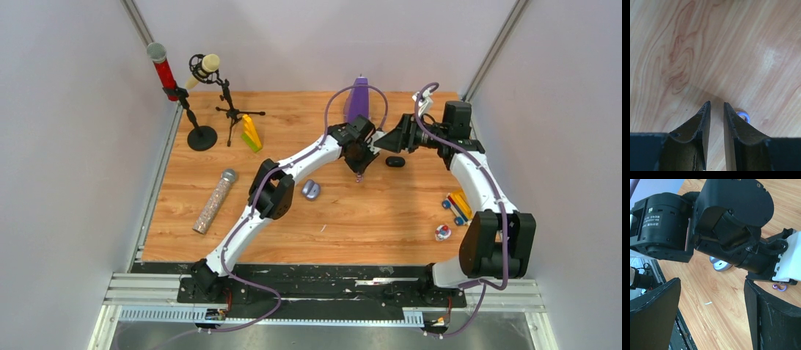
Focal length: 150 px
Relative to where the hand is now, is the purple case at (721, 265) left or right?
Right.
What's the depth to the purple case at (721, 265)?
41.5 cm.
